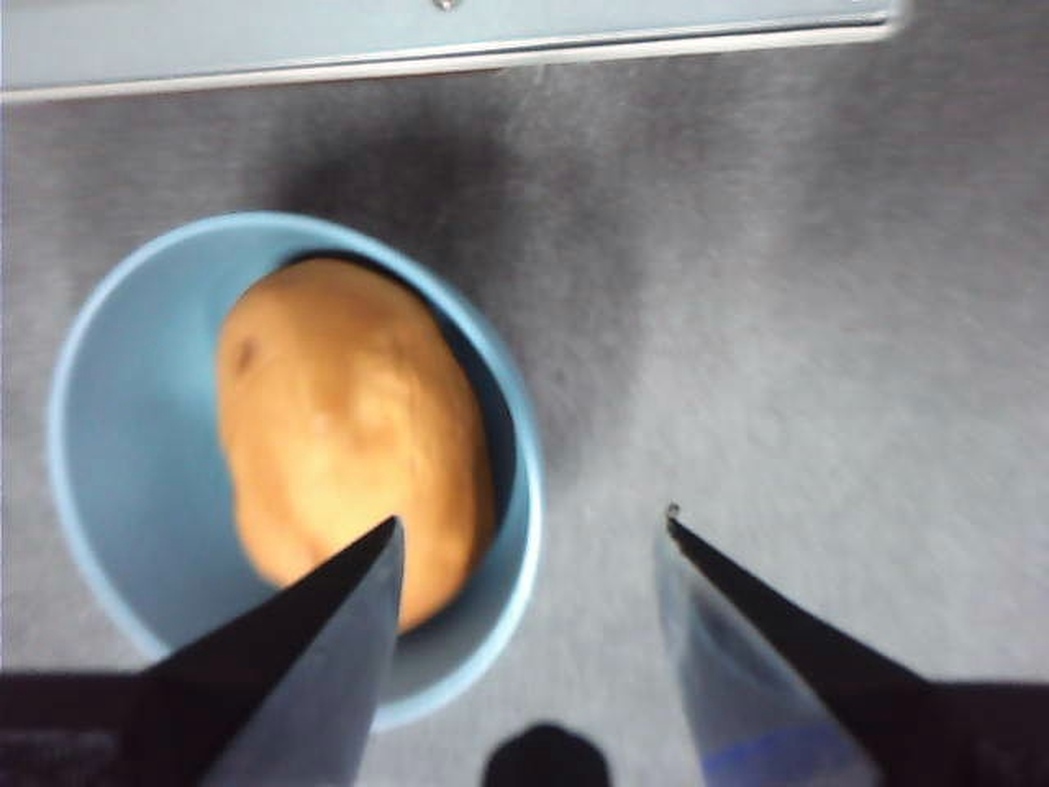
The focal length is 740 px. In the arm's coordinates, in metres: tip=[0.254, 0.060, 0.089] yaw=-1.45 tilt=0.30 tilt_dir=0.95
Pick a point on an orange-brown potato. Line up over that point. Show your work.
Orange-brown potato: pixel (353, 445)
Spot straight below the gripper: (598, 433)
Offset right in the picture ~ -0.046 m
Offset up in the picture ~ 0.008 m
Picture right, in the arm's axes = (cos(yaw), sin(yaw)) = (cos(-1.45), sin(-1.45)) = (0.121, -0.993)
Picture up, in the arm's axes = (-sin(yaw), cos(yaw)) = (0.993, 0.121)
Move = offset right * picture right + offset up * picture up = -0.046 * (0.121, -0.993) + 0.008 * (0.993, 0.121) = (0.002, 0.047) m
Goal = tip + move = (0.254, 0.060) + (0.002, 0.047) = (0.256, 0.107) m
Length of the move = sqrt(0.002**2 + 0.047**2) = 0.047 m
Already lined up (within 0.02 m)? 0.047 >= 0.02, so no
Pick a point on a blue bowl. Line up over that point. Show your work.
Blue bowl: pixel (123, 445)
Spot straight below the gripper: (598, 433)
Offset right in the picture ~ -0.115 m
Offset up in the picture ~ 0.001 m
Picture right, in the arm's axes = (cos(yaw), sin(yaw)) = (cos(-1.45), sin(-1.45)) = (0.121, -0.993)
Picture up, in the arm's axes = (-sin(yaw), cos(yaw)) = (0.993, 0.121)
Move = offset right * picture right + offset up * picture up = -0.115 * (0.121, -0.993) + 0.001 * (0.993, 0.121) = (-0.013, 0.114) m
Goal = tip + move = (0.254, 0.060) + (-0.013, 0.114) = (0.241, 0.174) m
Length of the move = sqrt((-0.013)**2 + 0.114**2) = 0.115 m
Already lined up (within 0.02 m)? 0.115 >= 0.02, so no
